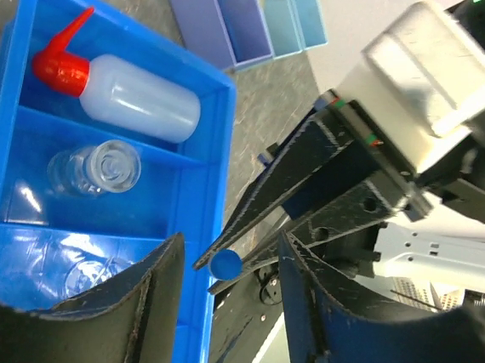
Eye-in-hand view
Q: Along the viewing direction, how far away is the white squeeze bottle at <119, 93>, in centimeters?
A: 28.9 cm.
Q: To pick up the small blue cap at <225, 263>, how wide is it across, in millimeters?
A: 14 mm.
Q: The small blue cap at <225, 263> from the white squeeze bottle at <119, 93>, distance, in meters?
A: 0.205 m.
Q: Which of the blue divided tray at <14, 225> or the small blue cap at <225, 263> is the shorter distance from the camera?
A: The small blue cap.
